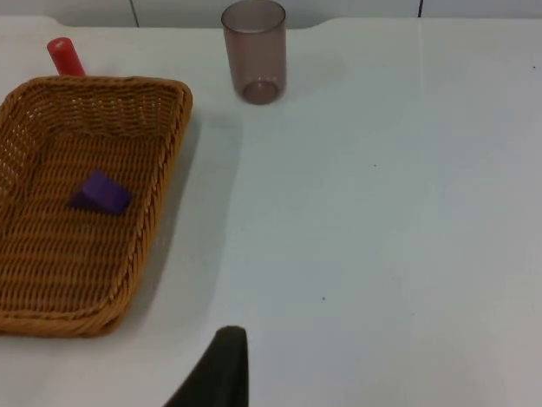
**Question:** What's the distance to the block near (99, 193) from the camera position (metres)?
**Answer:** ~0.495 metres

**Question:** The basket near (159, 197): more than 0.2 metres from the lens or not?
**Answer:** Yes

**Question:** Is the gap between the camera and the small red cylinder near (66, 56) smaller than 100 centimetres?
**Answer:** Yes

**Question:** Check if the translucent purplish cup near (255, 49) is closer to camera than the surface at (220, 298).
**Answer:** No

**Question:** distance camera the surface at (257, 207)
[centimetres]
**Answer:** ~51.7 centimetres

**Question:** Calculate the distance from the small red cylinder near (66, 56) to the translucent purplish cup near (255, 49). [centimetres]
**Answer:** ~23.2 centimetres

